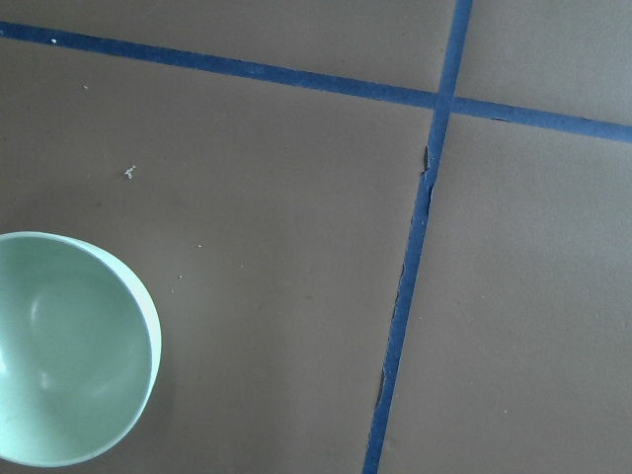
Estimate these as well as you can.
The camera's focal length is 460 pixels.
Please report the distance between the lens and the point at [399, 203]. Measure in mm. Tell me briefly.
Somewhere near 288 millimeters.
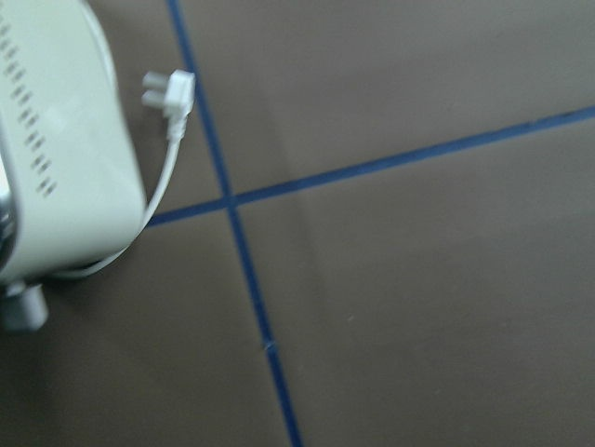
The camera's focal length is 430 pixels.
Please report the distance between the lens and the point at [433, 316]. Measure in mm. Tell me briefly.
Somewhere near 371 millimeters.
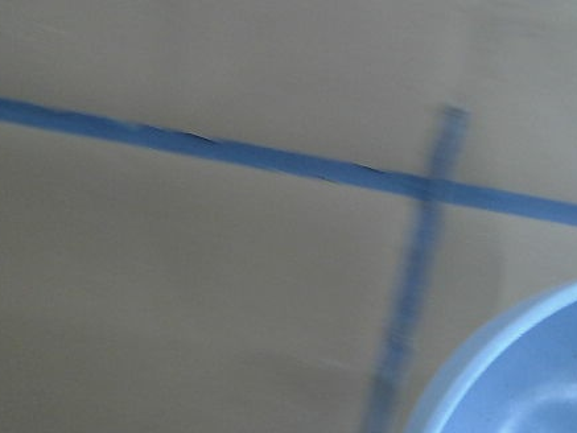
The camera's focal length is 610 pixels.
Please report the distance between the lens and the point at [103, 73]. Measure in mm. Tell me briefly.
Somewhere near 257 millimeters.
